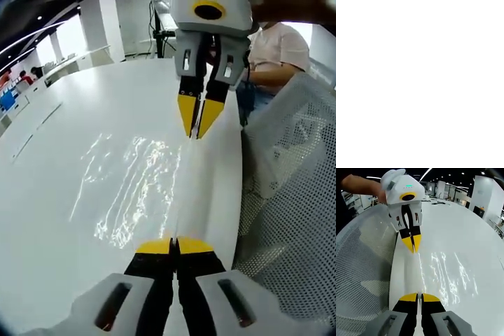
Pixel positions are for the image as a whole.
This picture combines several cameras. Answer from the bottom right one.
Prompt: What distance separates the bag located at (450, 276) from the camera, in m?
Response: 0.193m

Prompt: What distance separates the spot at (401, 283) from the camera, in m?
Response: 0.172m

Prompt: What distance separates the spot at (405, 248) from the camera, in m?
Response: 0.250m

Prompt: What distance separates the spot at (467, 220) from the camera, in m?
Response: 0.543m

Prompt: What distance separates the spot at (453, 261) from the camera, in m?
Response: 0.229m

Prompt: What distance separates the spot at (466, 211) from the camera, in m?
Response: 0.873m

